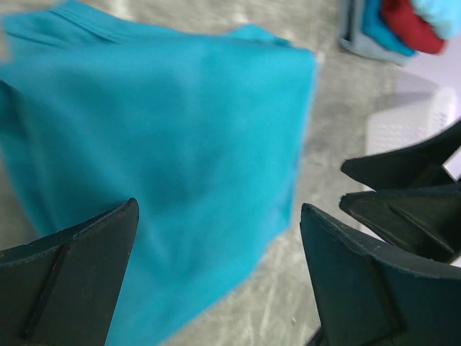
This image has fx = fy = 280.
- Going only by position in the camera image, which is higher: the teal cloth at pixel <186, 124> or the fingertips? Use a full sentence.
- The teal cloth at pixel <186, 124> is higher in the camera image.
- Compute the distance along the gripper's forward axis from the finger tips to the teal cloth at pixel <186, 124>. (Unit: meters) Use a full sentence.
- Projected onto the approach axis, the distance from the fingertips to the teal cloth at pixel <186, 124> comes to 0.060 meters.
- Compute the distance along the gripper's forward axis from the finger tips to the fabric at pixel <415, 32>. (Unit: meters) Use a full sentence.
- Projected onto the approach axis, the distance from the fingertips to the fabric at pixel <415, 32> comes to 0.326 meters.
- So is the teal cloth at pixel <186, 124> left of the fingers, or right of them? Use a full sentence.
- Aligning the TCP with the teal cloth at pixel <186, 124> requires a shift to the left.
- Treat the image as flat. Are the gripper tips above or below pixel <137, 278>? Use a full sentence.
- The gripper tips appear above pixel <137, 278> in the image.
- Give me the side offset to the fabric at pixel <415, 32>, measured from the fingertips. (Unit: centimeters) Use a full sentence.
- I need to move sideways to line up with the fabric at pixel <415, 32>, and the move is 26.3 centimeters right.
